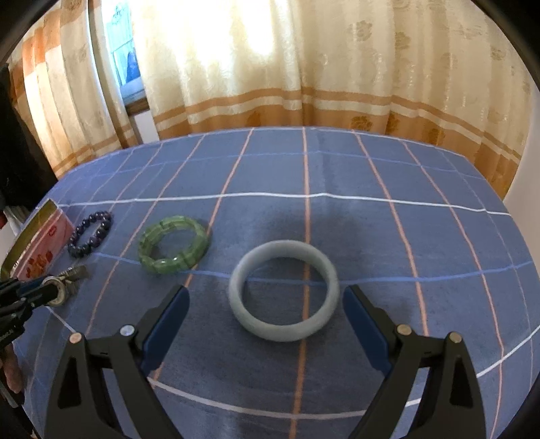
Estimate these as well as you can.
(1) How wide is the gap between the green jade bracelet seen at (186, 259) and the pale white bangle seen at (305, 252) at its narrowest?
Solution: roughly 3.8 cm
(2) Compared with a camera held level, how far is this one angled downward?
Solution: roughly 45°
